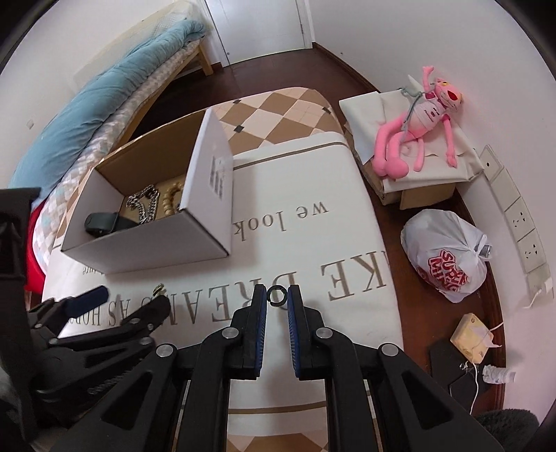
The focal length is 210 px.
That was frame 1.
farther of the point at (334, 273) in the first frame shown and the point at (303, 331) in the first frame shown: The point at (334, 273) in the first frame shown
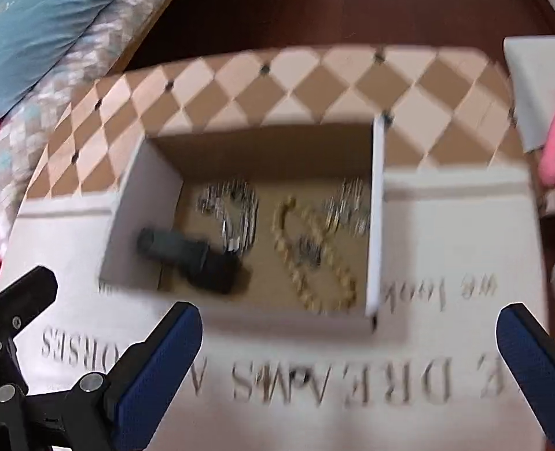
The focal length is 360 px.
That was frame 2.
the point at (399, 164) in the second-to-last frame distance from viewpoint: 40.2 centimeters
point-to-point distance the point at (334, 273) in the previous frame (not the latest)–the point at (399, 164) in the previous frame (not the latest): 38.7 centimeters
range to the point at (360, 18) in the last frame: 103.6 centimeters
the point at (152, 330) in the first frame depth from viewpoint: 11.6 centimeters
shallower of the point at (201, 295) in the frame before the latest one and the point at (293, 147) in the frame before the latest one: The point at (201, 295) in the frame before the latest one
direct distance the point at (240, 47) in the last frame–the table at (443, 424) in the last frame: 119.9 centimeters
